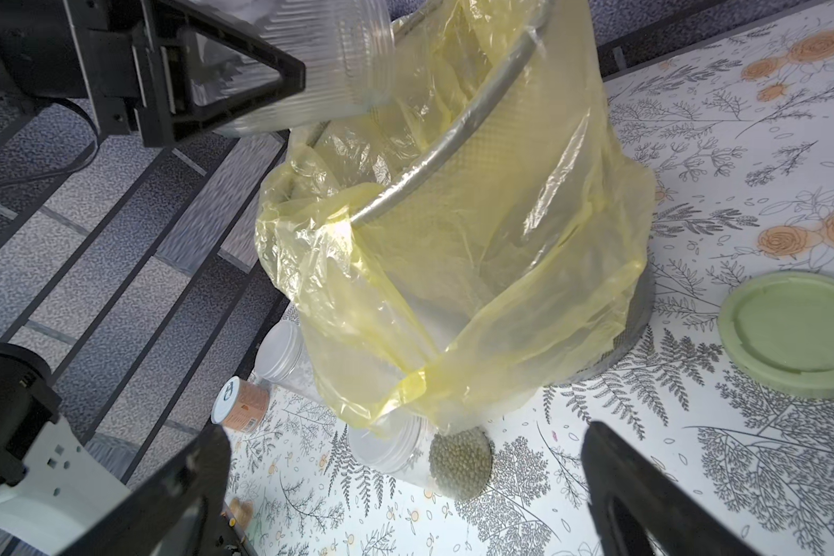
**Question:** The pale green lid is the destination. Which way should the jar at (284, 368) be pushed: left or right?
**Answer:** right

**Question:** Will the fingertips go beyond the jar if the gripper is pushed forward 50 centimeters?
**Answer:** Yes

